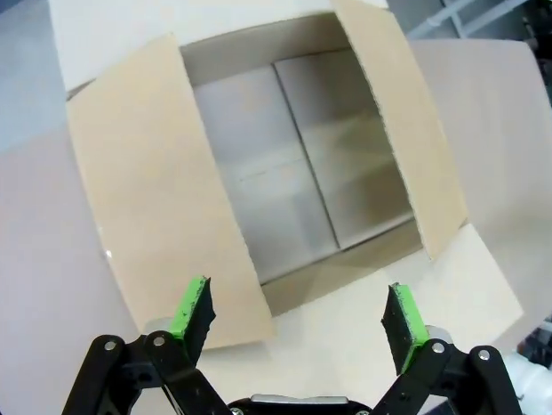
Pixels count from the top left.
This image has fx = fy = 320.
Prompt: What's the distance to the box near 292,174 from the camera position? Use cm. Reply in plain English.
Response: The box near 292,174 sits 38.3 cm from the camera.

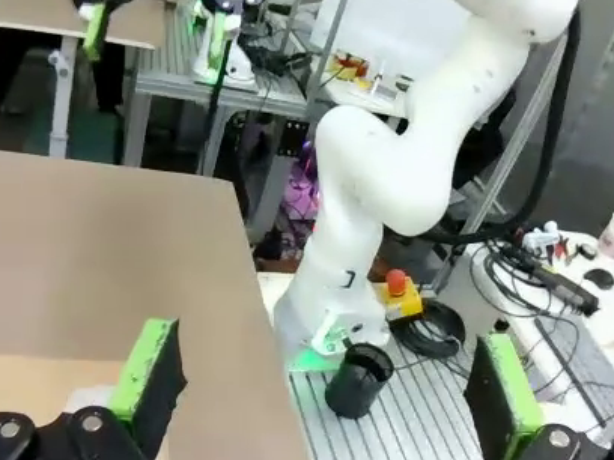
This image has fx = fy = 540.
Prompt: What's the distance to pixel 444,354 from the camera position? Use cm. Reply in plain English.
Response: Pixel 444,354 sits 84.4 cm from the camera.

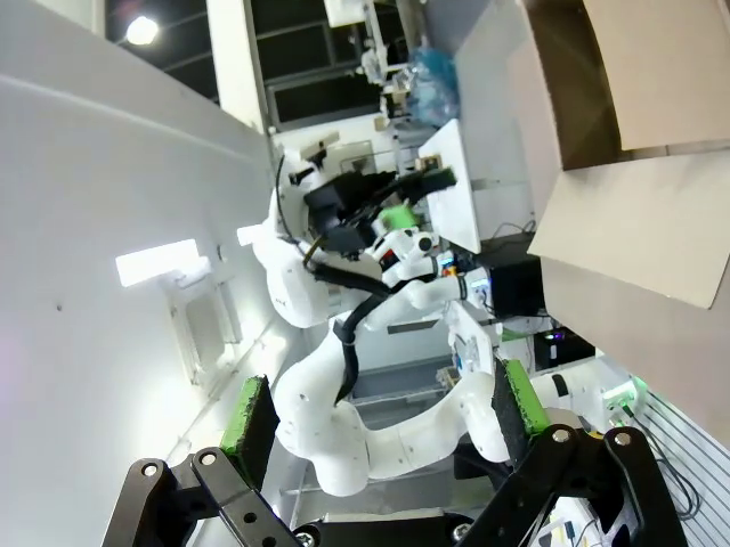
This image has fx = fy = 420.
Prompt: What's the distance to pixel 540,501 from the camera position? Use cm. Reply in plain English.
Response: Pixel 540,501 sits 7.0 cm from the camera.

